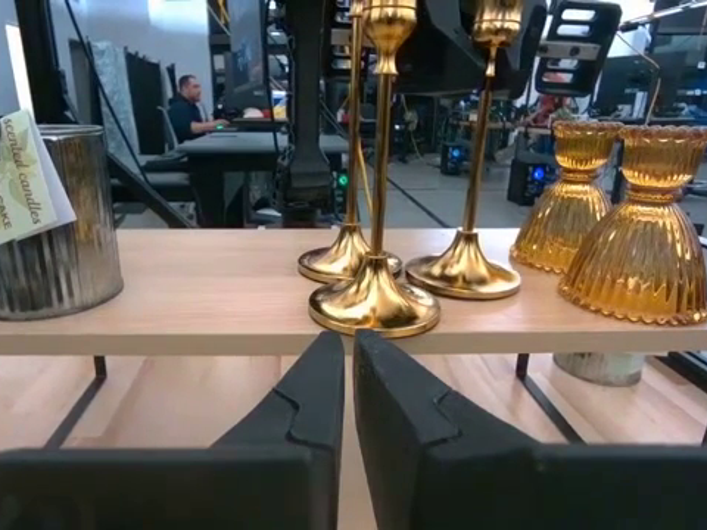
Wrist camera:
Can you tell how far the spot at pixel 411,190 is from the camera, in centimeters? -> Looks like 549 cm.
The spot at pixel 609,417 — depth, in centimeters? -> Approximately 43 cm.
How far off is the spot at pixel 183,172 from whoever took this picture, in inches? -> Looks like 49 in.
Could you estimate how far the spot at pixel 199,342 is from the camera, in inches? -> The depth is 9 in.
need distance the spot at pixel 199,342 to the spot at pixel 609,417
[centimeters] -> Estimated: 37 cm.
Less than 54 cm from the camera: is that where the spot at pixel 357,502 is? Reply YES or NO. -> YES
